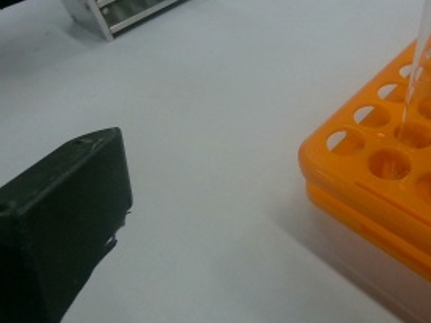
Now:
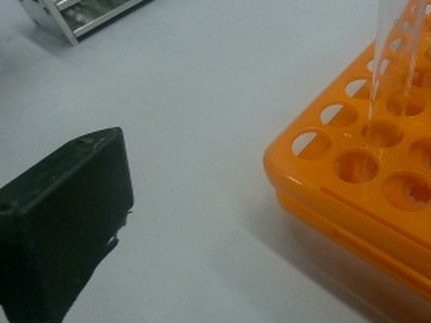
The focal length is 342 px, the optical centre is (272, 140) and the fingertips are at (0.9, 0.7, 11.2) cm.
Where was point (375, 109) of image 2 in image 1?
[409, 113]
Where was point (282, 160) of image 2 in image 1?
[317, 154]
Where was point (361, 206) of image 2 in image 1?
[394, 201]
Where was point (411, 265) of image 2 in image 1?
out of view
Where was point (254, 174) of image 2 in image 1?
[283, 170]
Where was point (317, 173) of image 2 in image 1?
[351, 168]
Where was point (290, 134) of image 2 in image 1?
[325, 131]
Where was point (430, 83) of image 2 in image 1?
out of view
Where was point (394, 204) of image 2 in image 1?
[426, 201]
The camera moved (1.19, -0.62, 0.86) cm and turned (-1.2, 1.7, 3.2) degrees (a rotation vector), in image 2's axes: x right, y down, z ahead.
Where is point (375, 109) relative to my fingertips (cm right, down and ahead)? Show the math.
In image 1: (409, 113)
Lens distortion: small
With the camera's turn undone = (409, 113) rotated by (1.2, -1.7, -3.2) degrees = (396, 99)
Shift in x = 396 - 375 = 21 px
Pixels from centre = 396 - 272 = 124 px
Depth = (focal length * move right - pixels from centre * move ahead) / shift = (342 * 1.19 - 124 * 0.86) / 21 = (406.98 - 106.64) / 21 = 300.34 / 21 = 14.3 cm
Right of the camera = (x - centre x) * depth / focal length = (375 - 272) * 14.3 / 342 = 4.3 cm
Down from the camera = (y - centre y) * depth / focal length = (109 - 140) * 14.3 / 342 = -1.3 cm
From the fingertips = (right, down, depth) - fingertips = (4.3, -1.3, 14.3) - (0.9, 0.7, 11.2) = (3.4, -2.0, 3.1) cm
Between the fingers? no
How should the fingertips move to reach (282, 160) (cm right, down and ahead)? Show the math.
In image 1: (317, 154)
Lens distortion: small
With the camera's turn undone = (317, 154) rotated by (1.2, -1.7, -3.2) degrees = (307, 145)
Shift in x = 307 - 282 = 25 px
Pixels from centre = 307 - 272 = 35 px
Depth = (focal length * move right - pixels from centre * move ahead) / shift = (342 * 1.19 - 35 * 0.86) / 25 = (406.98 - 30.1) / 25 = 376.88 / 25 = 15.1 cm
Right of the camera = (x - centre x) * depth / focal length = (282 - 272) * 15.1 / 342 = 0.4 cm
Down from the camera = (y - centre y) * depth / focal length = (160 - 140) * 15.1 / 342 = 0.9 cm
From the fingertips = (right, down, depth) - fingertips = (0.4, 0.9, 15.1) - (0.9, 0.7, 11.2) = (-0.5, 0.2, 3.9) cm
Between the fingers? no
